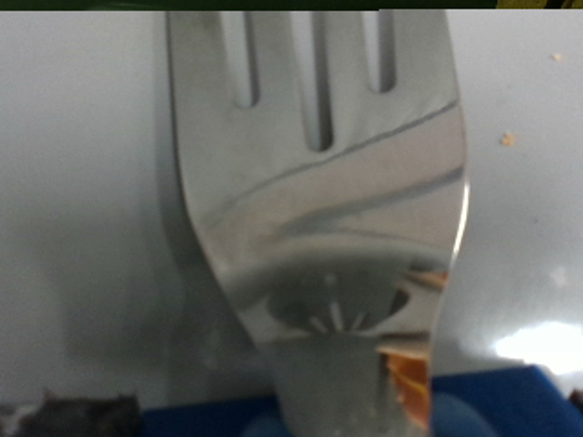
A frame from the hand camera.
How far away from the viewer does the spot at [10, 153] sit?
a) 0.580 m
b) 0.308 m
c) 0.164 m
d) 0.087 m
d
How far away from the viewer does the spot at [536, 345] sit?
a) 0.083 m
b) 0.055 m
a
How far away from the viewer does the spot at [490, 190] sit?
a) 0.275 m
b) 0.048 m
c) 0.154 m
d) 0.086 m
d
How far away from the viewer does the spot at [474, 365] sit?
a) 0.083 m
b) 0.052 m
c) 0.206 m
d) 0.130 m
a
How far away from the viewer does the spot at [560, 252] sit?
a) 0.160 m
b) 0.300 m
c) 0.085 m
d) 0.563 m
c
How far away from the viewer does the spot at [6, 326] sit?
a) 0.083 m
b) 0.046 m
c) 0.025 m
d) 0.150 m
a
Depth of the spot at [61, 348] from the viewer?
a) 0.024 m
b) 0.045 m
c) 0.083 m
c
